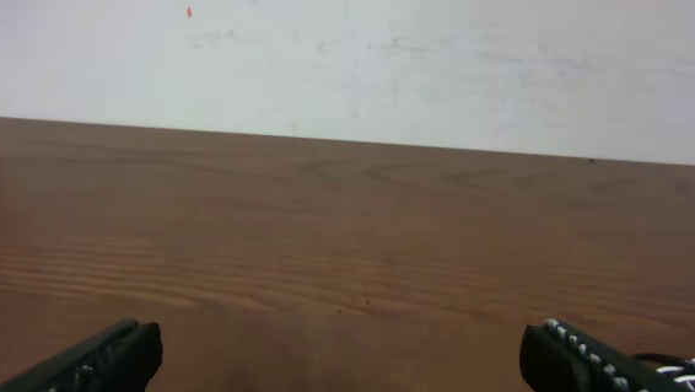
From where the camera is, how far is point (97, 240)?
373mm

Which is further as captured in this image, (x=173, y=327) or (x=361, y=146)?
(x=361, y=146)

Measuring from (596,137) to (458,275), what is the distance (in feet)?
1.335

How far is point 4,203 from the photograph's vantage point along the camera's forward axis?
412 millimetres

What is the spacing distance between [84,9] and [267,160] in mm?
315

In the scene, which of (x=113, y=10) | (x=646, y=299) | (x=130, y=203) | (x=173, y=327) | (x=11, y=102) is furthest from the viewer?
(x=11, y=102)

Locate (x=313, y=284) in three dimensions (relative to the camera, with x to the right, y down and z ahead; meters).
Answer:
(-0.029, 0.077, 0.345)

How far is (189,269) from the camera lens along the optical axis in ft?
1.144

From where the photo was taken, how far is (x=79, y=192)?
441 millimetres

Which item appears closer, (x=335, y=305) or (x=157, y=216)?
(x=335, y=305)

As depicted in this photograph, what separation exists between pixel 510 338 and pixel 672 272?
0.729 ft

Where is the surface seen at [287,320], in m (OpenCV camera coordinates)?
(-0.047, 0.097, 0.309)

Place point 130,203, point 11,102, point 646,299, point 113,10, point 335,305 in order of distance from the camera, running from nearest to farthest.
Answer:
point 335,305, point 646,299, point 130,203, point 113,10, point 11,102

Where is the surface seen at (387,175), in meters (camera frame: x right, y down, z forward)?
(0.053, -0.027, 0.530)

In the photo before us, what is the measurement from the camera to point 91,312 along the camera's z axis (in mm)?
299

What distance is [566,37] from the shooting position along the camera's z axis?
54.4 cm

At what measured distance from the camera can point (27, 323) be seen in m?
0.285

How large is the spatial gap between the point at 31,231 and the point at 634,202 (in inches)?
27.40

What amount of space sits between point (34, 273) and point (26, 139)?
12.31 inches

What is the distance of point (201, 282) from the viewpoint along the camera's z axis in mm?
336

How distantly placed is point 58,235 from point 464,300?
38.1 centimetres

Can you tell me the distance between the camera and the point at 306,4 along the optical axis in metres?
0.524

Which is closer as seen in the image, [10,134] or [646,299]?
[646,299]
